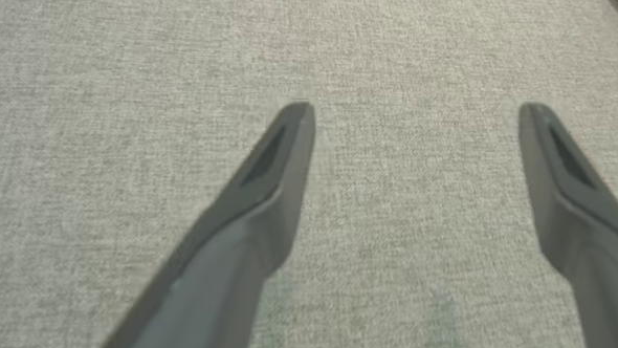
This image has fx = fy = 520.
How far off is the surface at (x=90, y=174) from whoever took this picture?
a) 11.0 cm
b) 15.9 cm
b
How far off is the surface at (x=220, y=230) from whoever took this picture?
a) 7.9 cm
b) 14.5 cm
a
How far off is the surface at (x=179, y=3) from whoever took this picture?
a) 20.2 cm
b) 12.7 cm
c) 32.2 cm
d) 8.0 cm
a
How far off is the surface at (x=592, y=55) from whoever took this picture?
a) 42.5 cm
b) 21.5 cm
b
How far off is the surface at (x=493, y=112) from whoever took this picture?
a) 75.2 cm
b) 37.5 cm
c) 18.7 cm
c
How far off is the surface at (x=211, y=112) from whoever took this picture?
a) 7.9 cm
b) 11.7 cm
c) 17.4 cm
c
